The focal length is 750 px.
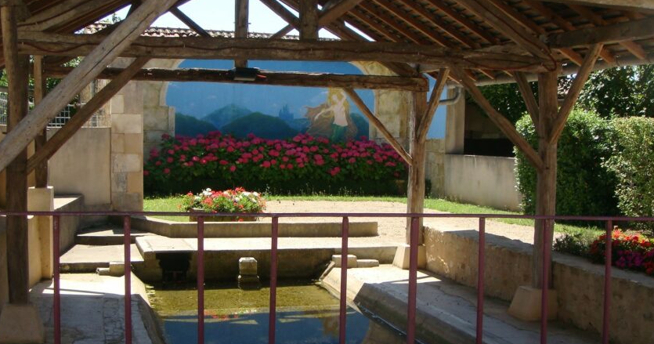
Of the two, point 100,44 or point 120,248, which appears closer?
point 100,44

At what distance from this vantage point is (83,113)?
6.66 m

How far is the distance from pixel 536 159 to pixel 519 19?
4.63ft

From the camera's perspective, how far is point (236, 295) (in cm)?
970

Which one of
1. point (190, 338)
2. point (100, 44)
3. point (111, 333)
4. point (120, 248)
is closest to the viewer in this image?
point (100, 44)

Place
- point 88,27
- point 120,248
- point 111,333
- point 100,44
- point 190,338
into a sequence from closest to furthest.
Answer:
point 100,44, point 111,333, point 190,338, point 120,248, point 88,27

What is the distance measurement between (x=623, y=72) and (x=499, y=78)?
25.3 feet

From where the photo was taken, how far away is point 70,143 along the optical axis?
12.1 meters

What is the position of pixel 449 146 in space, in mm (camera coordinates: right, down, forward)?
(2844, -597, 17321)

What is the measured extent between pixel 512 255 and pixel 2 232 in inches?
205

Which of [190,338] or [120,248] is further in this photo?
[120,248]

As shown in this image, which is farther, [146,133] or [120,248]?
[146,133]

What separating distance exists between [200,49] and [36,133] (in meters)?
3.01

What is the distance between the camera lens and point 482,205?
15535 millimetres

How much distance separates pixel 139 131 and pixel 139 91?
68 centimetres

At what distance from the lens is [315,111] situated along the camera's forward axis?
1892 centimetres

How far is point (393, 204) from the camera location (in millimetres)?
15343

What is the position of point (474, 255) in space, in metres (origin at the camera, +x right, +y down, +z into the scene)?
(1.77, 1.00, 9.01)

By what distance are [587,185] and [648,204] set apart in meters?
1.66

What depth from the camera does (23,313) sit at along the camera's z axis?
6.19 meters

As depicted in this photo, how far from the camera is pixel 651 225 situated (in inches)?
385

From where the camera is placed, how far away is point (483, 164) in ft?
51.0

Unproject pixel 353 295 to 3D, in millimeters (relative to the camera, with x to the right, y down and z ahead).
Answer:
(340, 1566, 9552)
